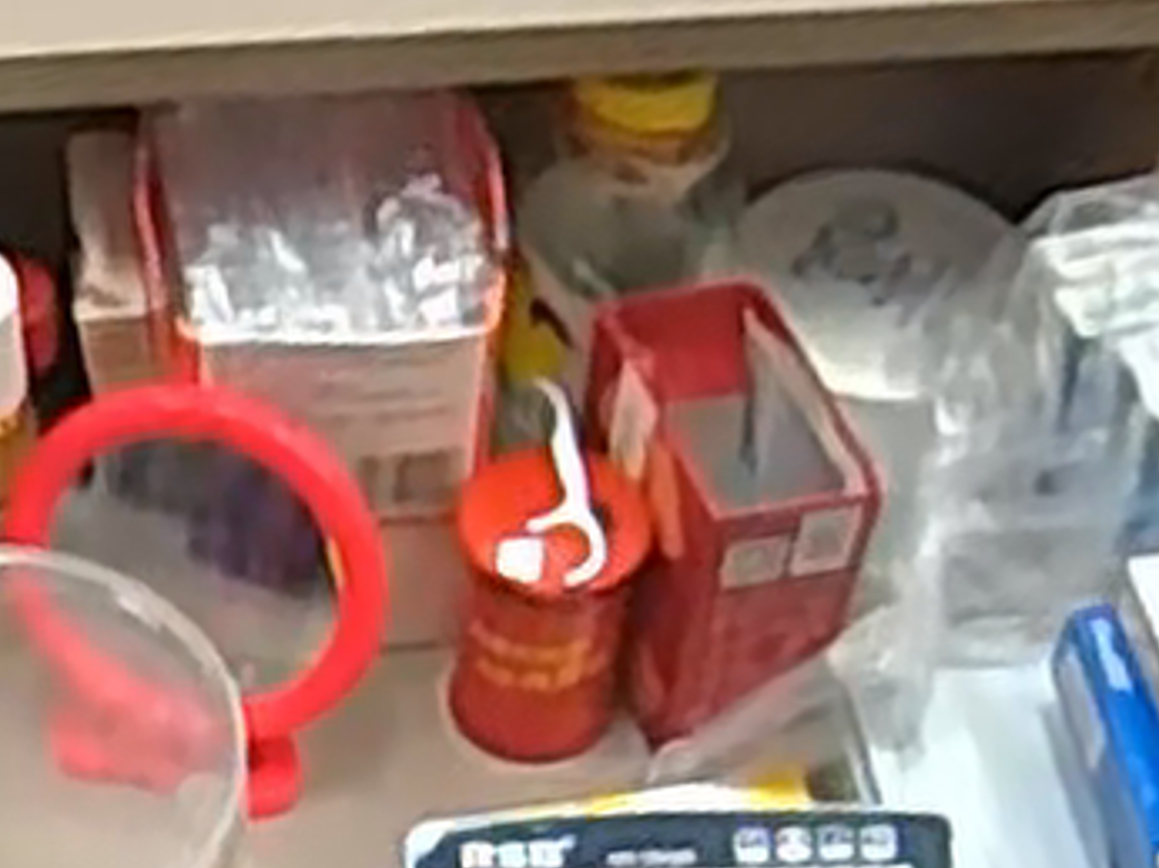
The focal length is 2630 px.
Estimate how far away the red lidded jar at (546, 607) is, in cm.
72.9
